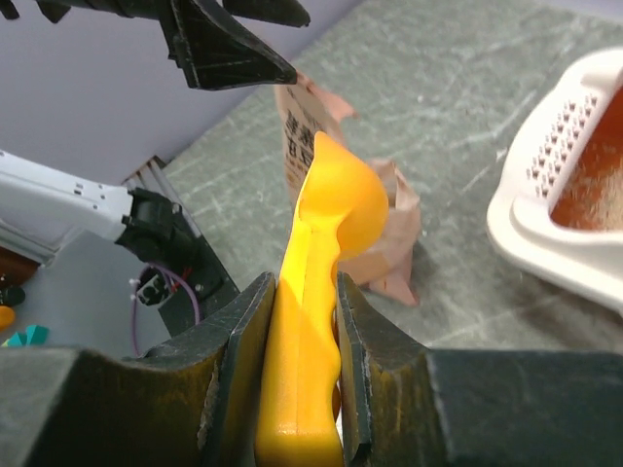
How long would a straight line from pixel (249, 248) to pixel (194, 177) be in centimeters? Digits only.
23.5
What's the range from the camera to pixel (169, 65) in centimeters? Digits only.
73.5
How far back from the lens is pixel (535, 99) in centimeters? Digits only.
56.4
